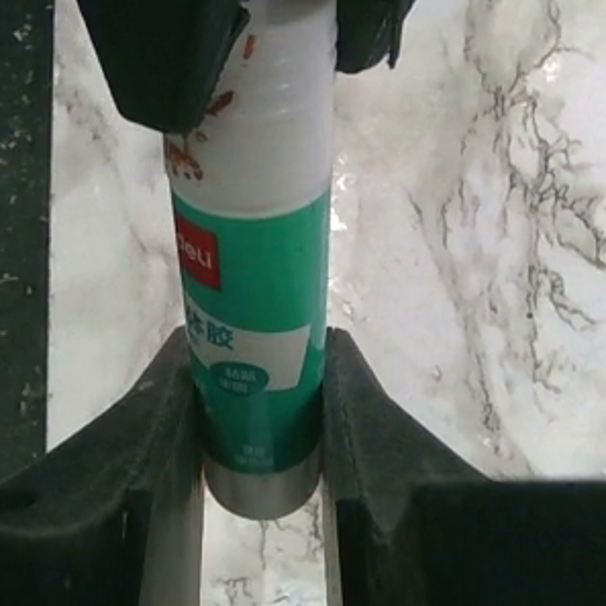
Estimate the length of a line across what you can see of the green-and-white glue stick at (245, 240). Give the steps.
Real size ≈ 1.7 cm
Opposite edges: (179, 239), (328, 243)
Size in the image = √((328 − 179)² + (243 − 239)²) = 149 px
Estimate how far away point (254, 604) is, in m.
0.296
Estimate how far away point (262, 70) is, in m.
0.075
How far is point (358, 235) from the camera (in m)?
0.320
